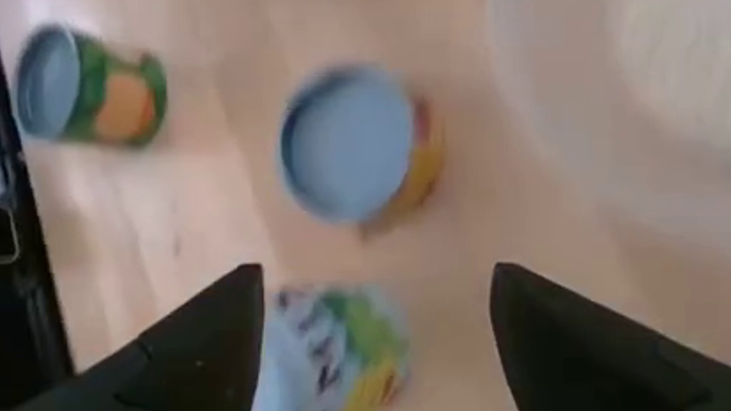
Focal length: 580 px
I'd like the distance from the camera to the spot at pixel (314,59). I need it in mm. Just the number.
279
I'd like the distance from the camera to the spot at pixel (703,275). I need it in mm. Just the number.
197
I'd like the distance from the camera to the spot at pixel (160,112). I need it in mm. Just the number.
327
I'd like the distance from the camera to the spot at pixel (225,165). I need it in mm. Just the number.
305
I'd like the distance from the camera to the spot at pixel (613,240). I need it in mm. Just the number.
211
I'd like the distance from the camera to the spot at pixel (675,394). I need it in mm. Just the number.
65
